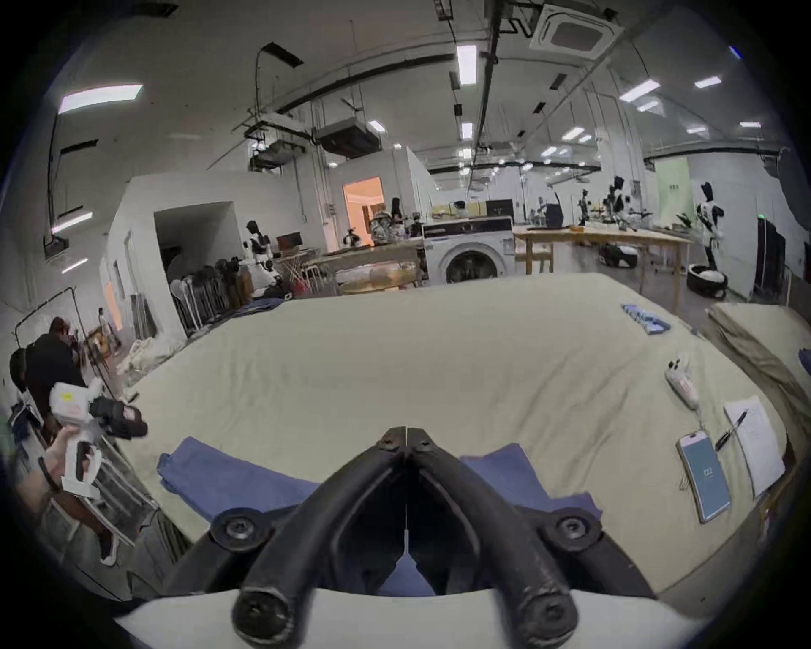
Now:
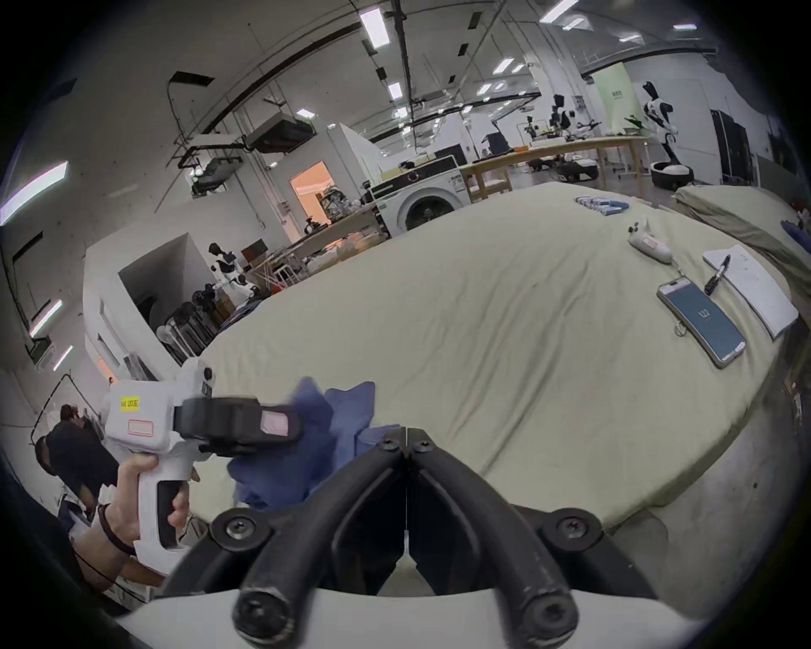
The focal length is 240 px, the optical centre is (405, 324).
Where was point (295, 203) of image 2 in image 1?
[342, 209]
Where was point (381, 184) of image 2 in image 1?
[434, 225]
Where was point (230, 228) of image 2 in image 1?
[273, 212]
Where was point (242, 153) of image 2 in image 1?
[307, 144]
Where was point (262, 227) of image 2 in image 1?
[303, 222]
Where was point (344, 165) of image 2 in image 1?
[398, 187]
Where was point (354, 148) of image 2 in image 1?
[412, 174]
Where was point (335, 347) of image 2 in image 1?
[355, 402]
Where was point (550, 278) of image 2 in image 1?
[586, 401]
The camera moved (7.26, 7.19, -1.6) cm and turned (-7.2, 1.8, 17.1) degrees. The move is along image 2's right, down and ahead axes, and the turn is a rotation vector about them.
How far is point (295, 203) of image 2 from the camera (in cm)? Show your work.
Same point in image 1: (342, 209)
Lens distortion: too large to triangulate
Depth ≈ 575.2 cm
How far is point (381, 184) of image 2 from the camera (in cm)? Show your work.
Same point in image 1: (434, 225)
Lens distortion: too large to triangulate
Depth ≈ 139.8 cm
